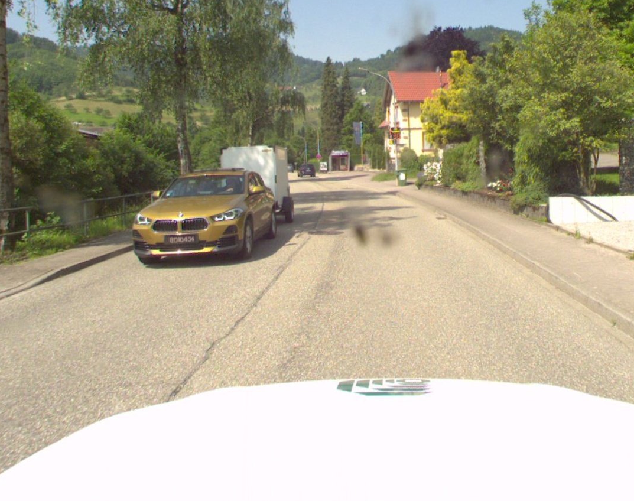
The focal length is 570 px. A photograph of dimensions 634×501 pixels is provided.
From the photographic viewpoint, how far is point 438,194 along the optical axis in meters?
24.4

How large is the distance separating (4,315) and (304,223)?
907 centimetres

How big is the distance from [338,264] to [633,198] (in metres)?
6.55

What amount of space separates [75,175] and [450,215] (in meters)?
21.5

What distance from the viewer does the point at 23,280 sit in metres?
8.82

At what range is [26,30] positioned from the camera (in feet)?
30.0

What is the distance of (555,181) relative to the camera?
42.8 ft

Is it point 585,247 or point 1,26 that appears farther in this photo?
point 1,26

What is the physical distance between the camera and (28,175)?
24642 mm

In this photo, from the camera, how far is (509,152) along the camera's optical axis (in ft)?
55.4

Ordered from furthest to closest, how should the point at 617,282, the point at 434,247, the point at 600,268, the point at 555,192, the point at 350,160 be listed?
the point at 350,160 > the point at 555,192 > the point at 434,247 > the point at 600,268 > the point at 617,282

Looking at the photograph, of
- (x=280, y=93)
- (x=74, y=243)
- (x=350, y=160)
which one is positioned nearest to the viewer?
(x=74, y=243)

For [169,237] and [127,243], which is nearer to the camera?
[169,237]

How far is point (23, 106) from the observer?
2447 centimetres

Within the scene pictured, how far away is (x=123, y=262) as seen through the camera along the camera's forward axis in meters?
10.2

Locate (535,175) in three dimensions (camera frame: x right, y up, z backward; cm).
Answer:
(569, 188, -1419)

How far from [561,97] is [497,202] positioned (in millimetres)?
5084

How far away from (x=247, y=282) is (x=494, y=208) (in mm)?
10150

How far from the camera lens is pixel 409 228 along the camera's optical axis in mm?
13544

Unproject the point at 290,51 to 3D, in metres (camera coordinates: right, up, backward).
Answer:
(-2.21, 17.48, -49.37)

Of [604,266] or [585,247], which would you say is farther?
[585,247]

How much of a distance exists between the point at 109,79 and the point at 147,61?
4.55 feet

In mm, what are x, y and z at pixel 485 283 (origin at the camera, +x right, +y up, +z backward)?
(2152, -405, -7192)
